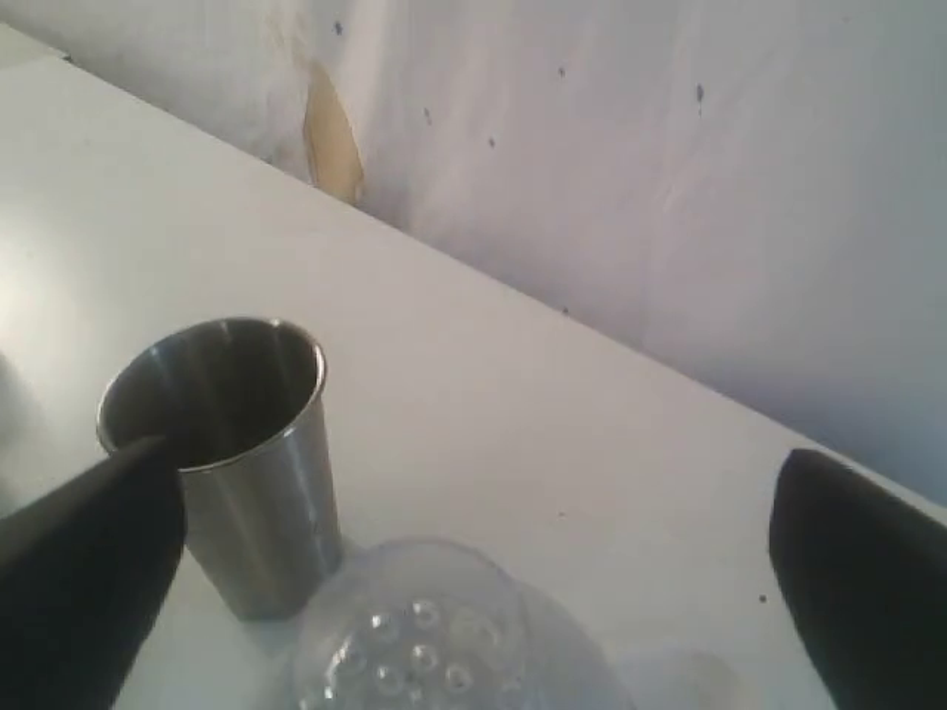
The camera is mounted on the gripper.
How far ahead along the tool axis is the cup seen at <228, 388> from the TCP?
Approx. 21.1cm
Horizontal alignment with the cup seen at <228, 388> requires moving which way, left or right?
Left
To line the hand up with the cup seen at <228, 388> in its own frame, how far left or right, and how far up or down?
11.3cm to the left; 7.5cm down
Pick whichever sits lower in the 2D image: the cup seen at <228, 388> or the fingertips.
The fingertips
